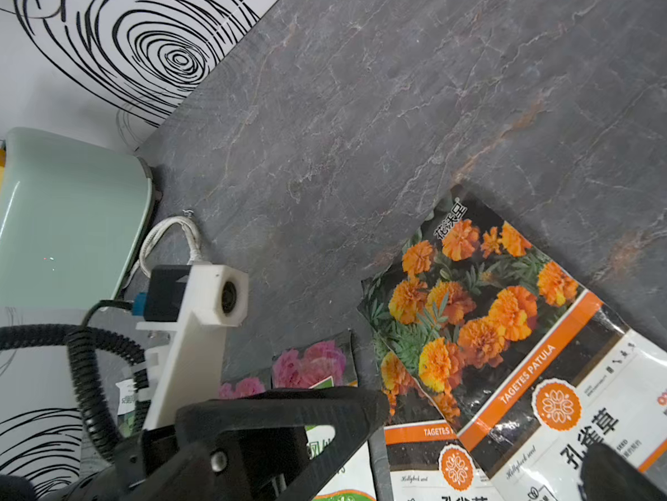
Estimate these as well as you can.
What's the depth of the surface at (273,317) in this frame, in metres? Answer in a sentence.
Answer: It's 0.390 m away.
Compute the depth of the surface at (400,202) in camera coordinates. Use metres. Tell me briefly.
Answer: 0.291 m, roughly.
Please tell me the depth of the surface at (217,317) as seen from the camera. Use metres. Answer in a sentence.
Answer: It's about 0.222 m away.
From this vantage point, how far off is the surface at (344,260), in metres? Tell me briefly.
Answer: 0.327 m, roughly.
Please compute the straight-line distance between the surface at (217,317) and the surface at (400,202). Use metres. Tell me briefly.
Answer: Looks like 0.151 m.
